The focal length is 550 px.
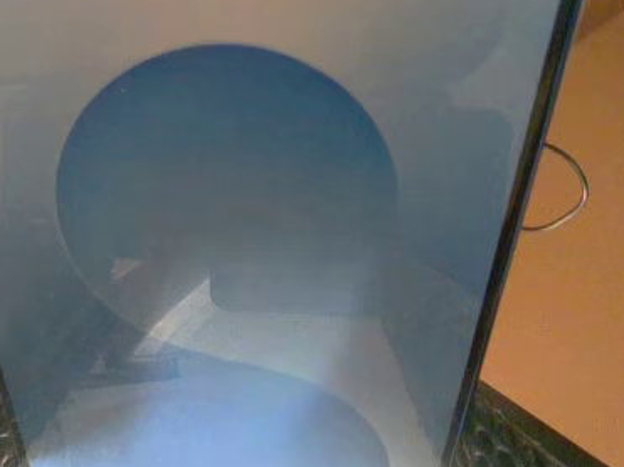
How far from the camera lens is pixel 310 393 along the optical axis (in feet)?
0.297

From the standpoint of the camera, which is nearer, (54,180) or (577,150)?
(54,180)

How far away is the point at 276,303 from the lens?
8.3 cm

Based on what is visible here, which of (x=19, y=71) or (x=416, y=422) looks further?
(x=416, y=422)

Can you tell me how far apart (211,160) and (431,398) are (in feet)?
0.174

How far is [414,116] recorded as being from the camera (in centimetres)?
7.4

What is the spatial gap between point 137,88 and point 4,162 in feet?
0.071

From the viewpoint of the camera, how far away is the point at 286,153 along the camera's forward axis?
0.074m

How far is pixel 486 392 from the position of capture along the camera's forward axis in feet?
0.295

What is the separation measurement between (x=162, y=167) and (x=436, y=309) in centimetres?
4.6

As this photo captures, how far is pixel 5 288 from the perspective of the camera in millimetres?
77

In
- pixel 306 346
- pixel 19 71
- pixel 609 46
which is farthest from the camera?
pixel 609 46

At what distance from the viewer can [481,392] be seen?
0.295ft

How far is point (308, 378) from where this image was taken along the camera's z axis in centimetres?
8.9

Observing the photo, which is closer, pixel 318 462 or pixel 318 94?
pixel 318 94

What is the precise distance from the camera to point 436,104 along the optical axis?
0.074m

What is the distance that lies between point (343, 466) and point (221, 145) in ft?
0.202

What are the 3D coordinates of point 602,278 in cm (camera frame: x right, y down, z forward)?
(40.1, 6.1, 81.7)

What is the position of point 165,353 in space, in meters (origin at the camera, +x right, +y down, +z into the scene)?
(-0.023, 0.019, 0.084)

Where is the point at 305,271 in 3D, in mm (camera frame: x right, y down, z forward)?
(-1, 6, 81)

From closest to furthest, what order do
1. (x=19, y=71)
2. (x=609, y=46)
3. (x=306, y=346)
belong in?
(x=19, y=71)
(x=306, y=346)
(x=609, y=46)

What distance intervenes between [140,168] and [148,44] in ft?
0.055

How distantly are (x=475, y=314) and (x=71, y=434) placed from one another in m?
0.069
